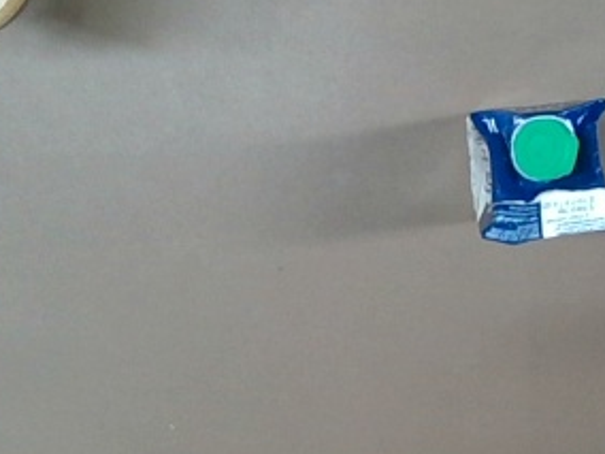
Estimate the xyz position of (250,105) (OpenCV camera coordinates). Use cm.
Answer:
(-3.5, -8.8, 62.6)

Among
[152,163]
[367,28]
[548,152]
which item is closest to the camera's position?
[548,152]

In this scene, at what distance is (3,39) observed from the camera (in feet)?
2.14

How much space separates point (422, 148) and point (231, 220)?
154mm

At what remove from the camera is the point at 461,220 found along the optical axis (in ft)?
2.00

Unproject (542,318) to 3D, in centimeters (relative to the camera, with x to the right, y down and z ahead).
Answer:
(18.2, 6.9, 60.7)

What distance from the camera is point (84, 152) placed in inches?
25.69

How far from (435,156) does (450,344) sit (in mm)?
143

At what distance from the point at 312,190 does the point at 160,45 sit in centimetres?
14.9

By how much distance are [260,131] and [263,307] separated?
0.13m

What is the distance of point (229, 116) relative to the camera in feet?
2.07

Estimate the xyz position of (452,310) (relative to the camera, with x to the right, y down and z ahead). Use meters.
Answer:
(0.115, 0.063, 0.619)

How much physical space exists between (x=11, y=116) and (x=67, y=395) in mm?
216

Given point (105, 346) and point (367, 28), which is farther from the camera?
point (105, 346)

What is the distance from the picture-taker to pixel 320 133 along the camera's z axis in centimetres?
61.9

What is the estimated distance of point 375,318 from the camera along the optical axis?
0.63 m

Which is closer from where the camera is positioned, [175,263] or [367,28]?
[367,28]

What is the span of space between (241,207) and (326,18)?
0.498ft

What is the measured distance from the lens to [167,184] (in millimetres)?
645

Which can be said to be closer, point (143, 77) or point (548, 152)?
point (548, 152)

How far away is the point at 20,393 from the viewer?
27.08 inches

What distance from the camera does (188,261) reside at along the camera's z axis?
65.0 cm

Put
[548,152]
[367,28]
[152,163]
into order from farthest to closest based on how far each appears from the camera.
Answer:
[152,163], [367,28], [548,152]
